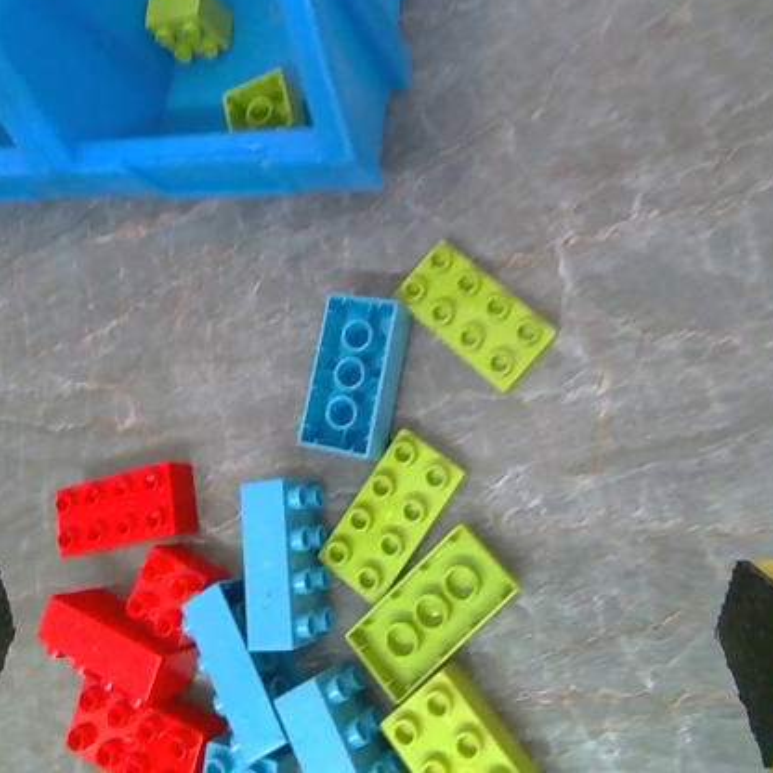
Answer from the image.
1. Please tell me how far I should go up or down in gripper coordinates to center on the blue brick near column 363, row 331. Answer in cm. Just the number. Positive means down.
6.5
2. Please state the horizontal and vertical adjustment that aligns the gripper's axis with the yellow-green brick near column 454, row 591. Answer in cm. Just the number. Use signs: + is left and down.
-3.5, 14.0
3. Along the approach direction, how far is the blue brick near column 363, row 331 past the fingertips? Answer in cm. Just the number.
20.5
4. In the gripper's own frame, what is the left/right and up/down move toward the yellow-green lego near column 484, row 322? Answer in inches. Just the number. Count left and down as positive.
-1.9, 2.2
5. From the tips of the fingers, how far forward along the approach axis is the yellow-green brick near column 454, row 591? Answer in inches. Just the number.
5.3
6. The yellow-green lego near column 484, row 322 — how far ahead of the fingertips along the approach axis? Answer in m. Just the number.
0.195
